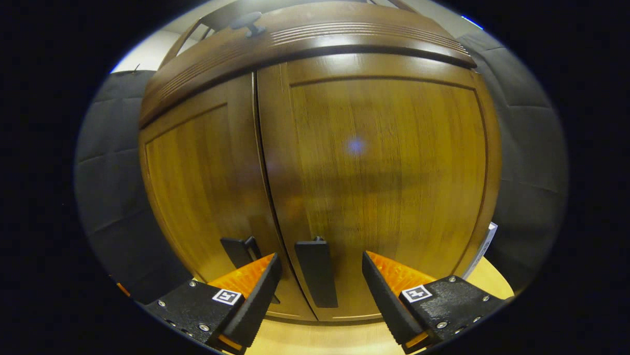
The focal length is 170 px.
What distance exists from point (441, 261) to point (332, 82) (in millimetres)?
297

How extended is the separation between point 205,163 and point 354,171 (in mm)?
170

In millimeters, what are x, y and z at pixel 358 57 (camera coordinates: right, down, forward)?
(40, -131, 116)

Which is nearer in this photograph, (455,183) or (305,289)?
(455,183)

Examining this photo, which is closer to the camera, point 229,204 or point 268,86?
point 268,86

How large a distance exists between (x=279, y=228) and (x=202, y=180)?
120mm

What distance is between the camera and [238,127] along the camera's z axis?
0.499 ft

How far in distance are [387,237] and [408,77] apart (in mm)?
193

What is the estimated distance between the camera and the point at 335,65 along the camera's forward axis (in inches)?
4.80

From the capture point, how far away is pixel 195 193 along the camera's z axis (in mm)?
182

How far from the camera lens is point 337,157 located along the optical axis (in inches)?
5.84

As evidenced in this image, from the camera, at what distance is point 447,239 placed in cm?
15.2

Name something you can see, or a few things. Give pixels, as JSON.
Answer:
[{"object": "white book", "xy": [484, 244]}]

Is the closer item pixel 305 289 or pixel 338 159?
pixel 338 159

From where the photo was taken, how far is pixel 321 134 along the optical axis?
14.5cm

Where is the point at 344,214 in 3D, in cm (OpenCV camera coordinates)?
(3.0, 4.3, 16.3)

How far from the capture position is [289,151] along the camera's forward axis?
0.502 ft

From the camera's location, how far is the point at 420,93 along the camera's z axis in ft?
0.383
